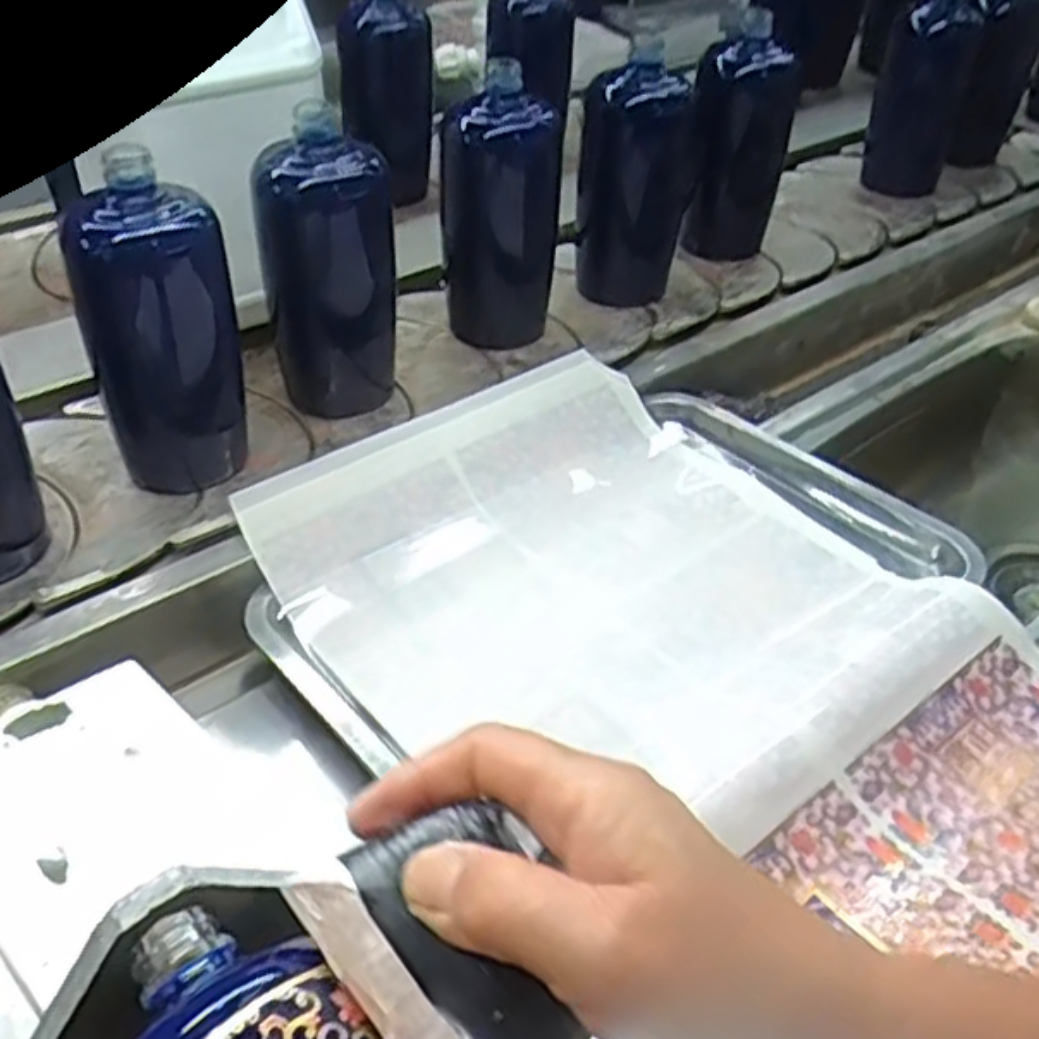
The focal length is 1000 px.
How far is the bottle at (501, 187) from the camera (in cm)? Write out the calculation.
Edges: (501, 58), (501, 350)
True span: about 20.9 cm
Apparent span = 350 - 58 = 292 px
Distance = focal length * true span / apparent span = 1000 * 20.9 / 292 = 71.6 cm
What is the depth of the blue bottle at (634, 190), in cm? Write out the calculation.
Edges: (643, 44), (626, 307)
True span: about 20.7 cm
Apparent span = sqrt((643 - 626)^2 + (307 - 44)^2) = 264 px
Distance = focal length * true span / apparent span = 1000 * 20.7 / 264 = 78.4 cm
